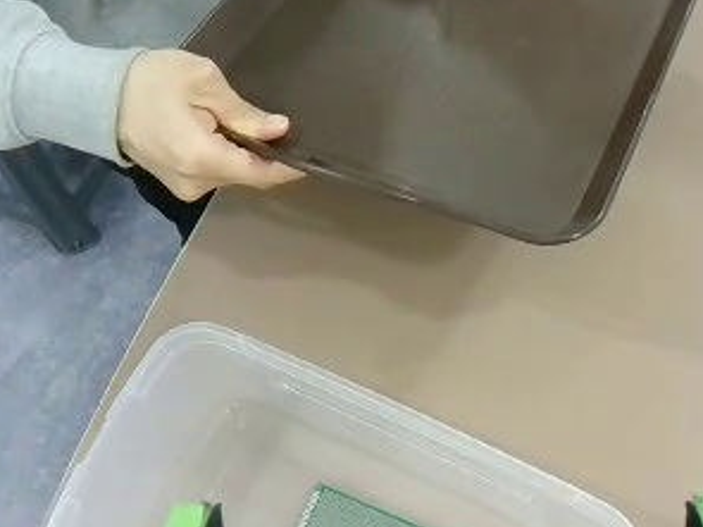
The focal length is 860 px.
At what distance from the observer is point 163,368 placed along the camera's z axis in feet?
1.738

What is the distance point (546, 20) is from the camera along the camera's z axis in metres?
0.556

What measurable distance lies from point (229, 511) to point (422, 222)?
25.9cm

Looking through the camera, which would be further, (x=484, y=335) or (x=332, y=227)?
(x=332, y=227)

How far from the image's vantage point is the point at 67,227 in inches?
64.32

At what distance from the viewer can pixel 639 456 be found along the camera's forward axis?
21.96 inches

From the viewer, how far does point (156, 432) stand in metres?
0.550

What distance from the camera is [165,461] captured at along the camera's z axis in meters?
0.571

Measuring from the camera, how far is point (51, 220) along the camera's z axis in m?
1.612

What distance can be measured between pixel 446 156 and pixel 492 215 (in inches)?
2.16

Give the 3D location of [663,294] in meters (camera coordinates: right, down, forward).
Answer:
(0.230, 0.023, 0.607)

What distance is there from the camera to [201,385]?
570 millimetres

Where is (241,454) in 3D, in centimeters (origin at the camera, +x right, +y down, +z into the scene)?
(-7.9, 13.4, 59.6)

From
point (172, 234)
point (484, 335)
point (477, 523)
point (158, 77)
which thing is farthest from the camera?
point (172, 234)

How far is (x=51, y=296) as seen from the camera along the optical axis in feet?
5.412

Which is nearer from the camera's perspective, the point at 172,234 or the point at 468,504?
the point at 468,504

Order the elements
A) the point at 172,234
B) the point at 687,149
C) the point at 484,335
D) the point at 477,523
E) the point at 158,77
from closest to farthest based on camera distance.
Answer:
the point at 158,77 < the point at 477,523 < the point at 484,335 < the point at 687,149 < the point at 172,234

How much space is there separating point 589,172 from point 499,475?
0.600 feet

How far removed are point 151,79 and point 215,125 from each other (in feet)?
0.158

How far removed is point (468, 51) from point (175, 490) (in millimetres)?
364

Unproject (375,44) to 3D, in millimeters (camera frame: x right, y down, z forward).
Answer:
(15, -150, 578)

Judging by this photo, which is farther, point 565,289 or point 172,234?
point 172,234

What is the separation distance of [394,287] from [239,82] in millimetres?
187
